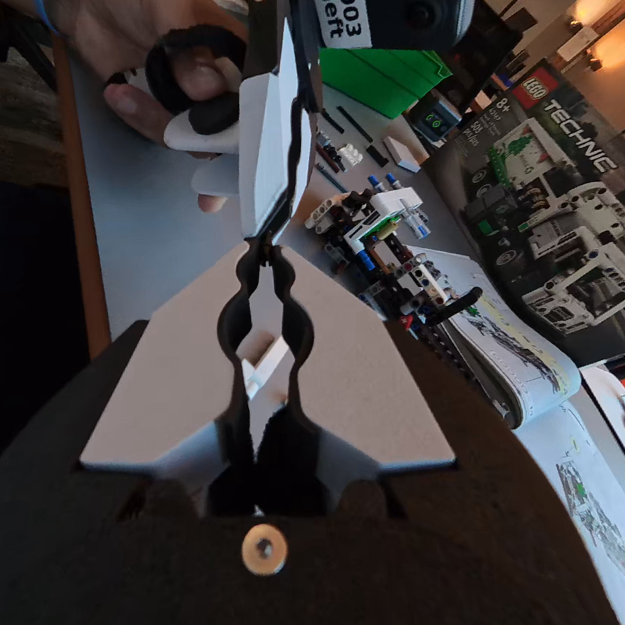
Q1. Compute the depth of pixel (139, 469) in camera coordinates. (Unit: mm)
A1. 62

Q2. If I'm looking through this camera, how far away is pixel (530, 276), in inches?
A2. 20.0

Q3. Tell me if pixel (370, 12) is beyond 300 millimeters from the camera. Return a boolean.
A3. False

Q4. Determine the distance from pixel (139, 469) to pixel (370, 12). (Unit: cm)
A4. 24.2

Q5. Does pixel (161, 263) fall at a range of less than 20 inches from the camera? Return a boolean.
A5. True

